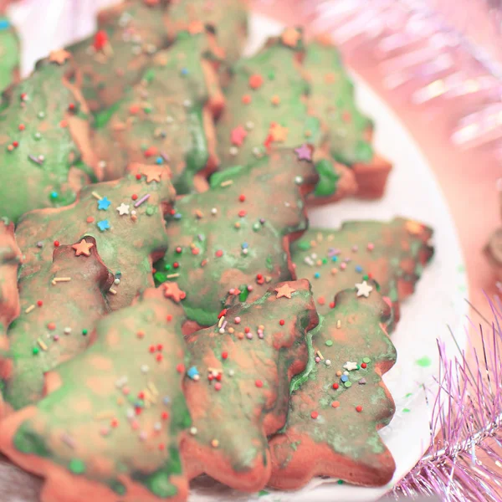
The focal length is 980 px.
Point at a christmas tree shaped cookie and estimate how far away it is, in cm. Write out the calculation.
Location: (245, 384)
Edge pixels: (212, 476), (282, 284)
Span in pixels = sqrt((282 - 212)^2 + (476 - 284)^2) = 204 px
Actual span: about 7.3 cm
Depth = focal length * actual span / span in pixels = 980 * 7.3 / 204 = 35.1 cm
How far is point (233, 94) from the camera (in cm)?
44.3
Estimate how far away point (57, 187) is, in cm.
39.7
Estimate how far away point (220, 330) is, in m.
0.360
